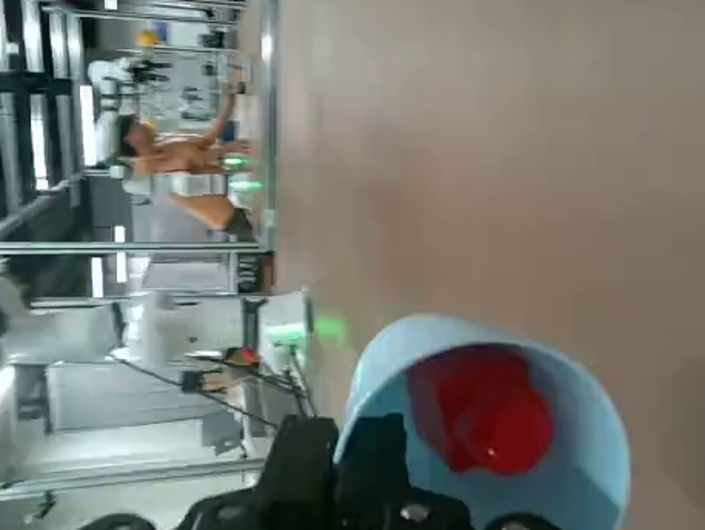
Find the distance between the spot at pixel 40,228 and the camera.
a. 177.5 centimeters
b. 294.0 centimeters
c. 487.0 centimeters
c
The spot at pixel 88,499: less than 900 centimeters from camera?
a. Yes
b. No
a
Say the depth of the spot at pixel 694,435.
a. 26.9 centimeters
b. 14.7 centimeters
a
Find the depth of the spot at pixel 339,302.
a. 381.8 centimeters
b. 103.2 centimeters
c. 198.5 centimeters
b
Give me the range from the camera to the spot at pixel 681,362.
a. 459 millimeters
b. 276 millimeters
b
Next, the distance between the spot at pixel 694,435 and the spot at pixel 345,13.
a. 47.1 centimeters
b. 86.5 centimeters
b
